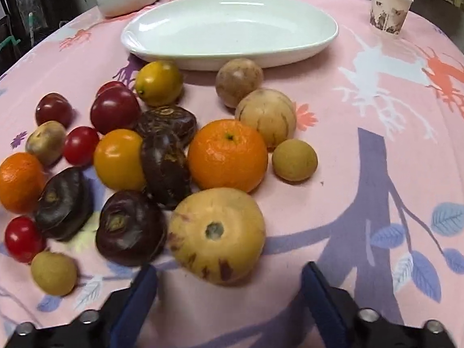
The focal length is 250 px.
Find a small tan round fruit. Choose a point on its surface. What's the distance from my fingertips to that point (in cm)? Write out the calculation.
Where the fingertips would meet: pixel (232, 270), depth ~ 12.9 cm
Small tan round fruit: pixel (216, 229), depth ~ 10.7 cm
Ahead = object depth - fingertip depth = 10.7 - 12.9 = -2.2 cm
Right of the fingertips ~ -0.7 cm
Down from the fingertips ~ -2.5 cm
Total distance = sqrt(ahead**2 + right**2 + down**2) = sqrt((-2.2)**2 + (-0.7)**2 + (-2.5)**2) = 3.4 cm
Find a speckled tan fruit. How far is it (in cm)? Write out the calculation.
Location: (294, 161)
Opposite edges: (294, 139), (294, 181)
Size in the image = 181 - 139 = 42 px
Physical size ~ 2.5 cm
Distance from the camera = focal length * physical size / size in the image = 250 * 2.5 / 42 = 14.9 cm
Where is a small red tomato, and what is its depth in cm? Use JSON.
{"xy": [23, 240], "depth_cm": 11.6}
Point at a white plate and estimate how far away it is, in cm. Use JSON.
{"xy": [200, 32], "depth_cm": 26.0}
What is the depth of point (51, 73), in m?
0.260
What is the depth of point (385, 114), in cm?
17.7
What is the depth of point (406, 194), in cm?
13.9
